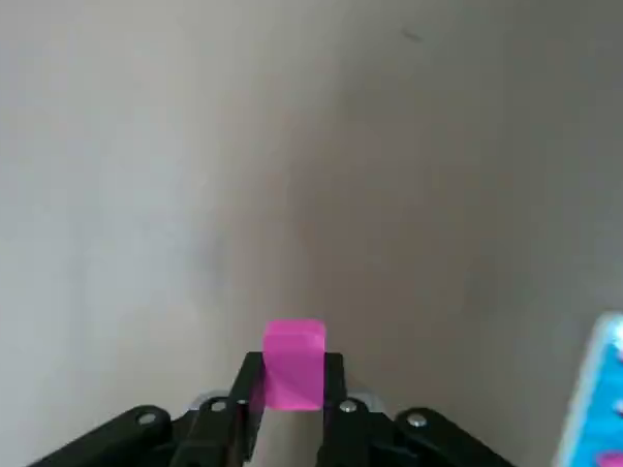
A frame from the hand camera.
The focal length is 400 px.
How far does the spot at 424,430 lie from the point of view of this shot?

9.5 cm, roughly.

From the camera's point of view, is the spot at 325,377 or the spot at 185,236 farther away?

The farther one is the spot at 185,236.

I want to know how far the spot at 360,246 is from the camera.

Depth: 20.5 cm.

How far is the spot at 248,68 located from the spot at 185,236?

That's roughly 8.8 cm.

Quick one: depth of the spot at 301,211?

20.3 cm or so.

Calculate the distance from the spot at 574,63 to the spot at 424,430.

I get 18.2 cm.

